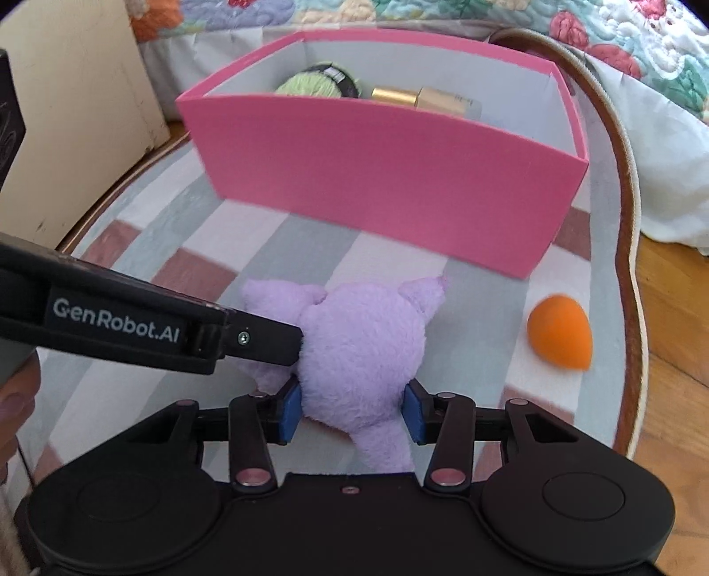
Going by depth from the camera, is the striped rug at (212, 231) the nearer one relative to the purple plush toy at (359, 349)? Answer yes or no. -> No.
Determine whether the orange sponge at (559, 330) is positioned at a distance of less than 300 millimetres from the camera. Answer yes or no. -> Yes.
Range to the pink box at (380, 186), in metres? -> 0.199 metres.
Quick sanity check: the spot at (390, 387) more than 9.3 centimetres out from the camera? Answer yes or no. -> Yes.
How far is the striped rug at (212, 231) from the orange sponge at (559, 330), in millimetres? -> 266 millimetres.
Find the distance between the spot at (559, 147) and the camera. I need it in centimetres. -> 17.6 centimetres.
